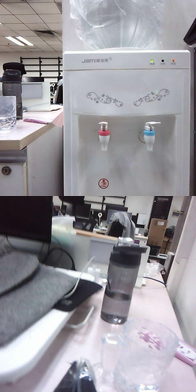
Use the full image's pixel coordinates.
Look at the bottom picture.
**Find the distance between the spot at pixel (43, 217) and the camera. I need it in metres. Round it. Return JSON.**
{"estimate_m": 0.56}

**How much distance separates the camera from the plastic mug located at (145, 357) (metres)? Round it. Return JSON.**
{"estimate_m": 0.24}

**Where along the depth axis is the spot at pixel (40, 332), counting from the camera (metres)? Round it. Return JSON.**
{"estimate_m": 0.29}

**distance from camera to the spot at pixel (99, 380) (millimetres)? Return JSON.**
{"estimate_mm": 296}

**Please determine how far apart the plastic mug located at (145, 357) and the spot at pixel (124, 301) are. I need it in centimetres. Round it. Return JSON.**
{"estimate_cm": 21}

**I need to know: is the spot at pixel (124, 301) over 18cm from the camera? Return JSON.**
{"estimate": true}

